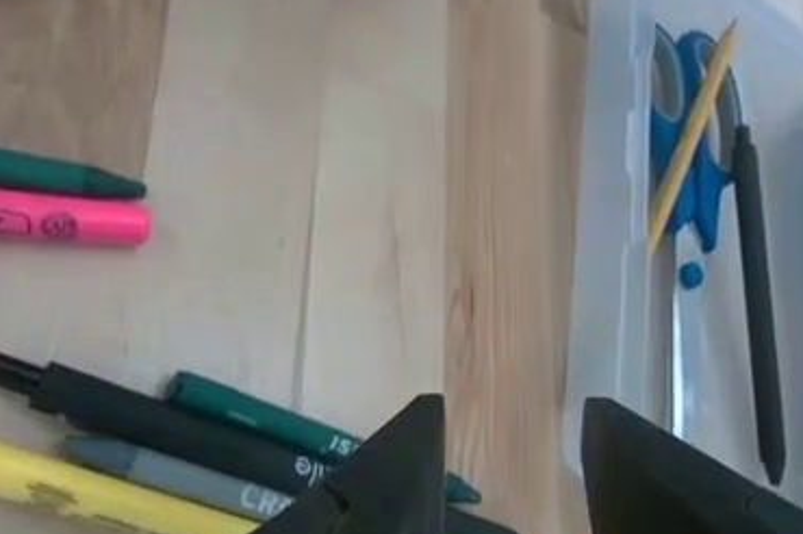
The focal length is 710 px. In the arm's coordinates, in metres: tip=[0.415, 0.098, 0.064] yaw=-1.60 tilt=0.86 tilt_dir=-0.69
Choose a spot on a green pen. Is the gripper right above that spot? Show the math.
Green pen: pixel (307, 435)
Going straight down, the gripper lands at: (315, 450)
Offset right in the image ≈ -0.003 m
Offset up in the image ≈ 0.004 m
Image right, in the arm's axes = (cos(yaw), sin(yaw)) = (cos(-1.60), sin(-1.60)) = (-0.029, -1.000)
Image up, in the arm's axes = (-sin(yaw), cos(yaw)) = (1.000, -0.029)
Move = offset right × image right + offset up × image up = -0.003 × (-0.029, -1.000) + 0.004 × (1.000, -0.029) = (0.004, 0.003) m
Target = tip + move = (0.415, 0.098) + (0.004, 0.003) = (0.419, 0.101) m
Distance to move = √(0.004² + 0.003²) = 0.005 m
Lined up (within 0.02 m)? 0.005 < 0.02, so yes
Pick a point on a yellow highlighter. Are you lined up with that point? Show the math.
Yellow highlighter: pixel (168, 504)
Going straight down, the gripper lands at: (315, 450)
Offset right in the image ≈ -0.033 m
Offset up in the image ≈ -0.012 m
Image right, in the arm's axes = (cos(yaw), sin(yaw)) = (cos(-1.60), sin(-1.60)) = (-0.029, -1.000)
Image up, in the arm's axes = (-sin(yaw), cos(yaw)) = (1.000, -0.029)
Move = offset right × image right + offset up × image up = -0.033 × (-0.029, -1.000) + (-0.012) × (1.000, -0.029) = (-0.011, 0.033) m
Target = tip + move = (0.415, 0.098) + (-0.011, 0.033) = (0.404, 0.131) m
Distance to move = √((-0.011)² + 0.033²) = 0.035 m
Lined up (within 0.02 m)? 0.035 ≥ 0.02, so no
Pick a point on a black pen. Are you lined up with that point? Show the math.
Black pen: pixel (756, 276)
Going straight down, the gripper lands at: (315, 450)
Offset right in the image ≈ 0.181 m
Offset up in the image ≈ 0.076 m
Image right, in the arm's axes = (cos(yaw), sin(yaw)) = (cos(-1.60), sin(-1.60)) = (-0.029, -1.000)
Image up, in the arm's axes = (-sin(yaw), cos(yaw)) = (1.000, -0.029)
Move = offset right × image right + offset up × image up = 0.181 × (-0.029, -1.000) + 0.076 × (1.000, -0.029) = (0.071, -0.183) m
Target = tip + move = (0.415, 0.098) + (0.071, -0.183) = (0.486, -0.085) m
Distance to move = √(0.071² + (-0.183)²) = 0.196 m
Lined up (within 0.02 m)? 0.196 ≥ 0.02, so no
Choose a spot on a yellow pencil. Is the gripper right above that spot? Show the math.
Yellow pencil: pixel (695, 133)
Going straight down, the gripper lands at: (315, 450)
Offset right in the image ≈ 0.146 m
Offset up in the image ≈ 0.127 m
Image right, in the arm's axes = (cos(yaw), sin(yaw)) = (cos(-1.60), sin(-1.60)) = (-0.029, -1.000)
Image up, in the arm's axes = (-sin(yaw), cos(yaw)) = (1.000, -0.029)
Move = offset right × image right + offset up × image up = 0.146 × (-0.029, -1.000) + 0.127 × (1.000, -0.029) = (0.123, -0.150) m
Target = tip + move = (0.415, 0.098) + (0.123, -0.150) = (0.538, -0.052) m
Distance to move = √(0.123² + (-0.150)²) = 0.194 m
Lined up (within 0.02 m)? 0.194 ≥ 0.02, so no
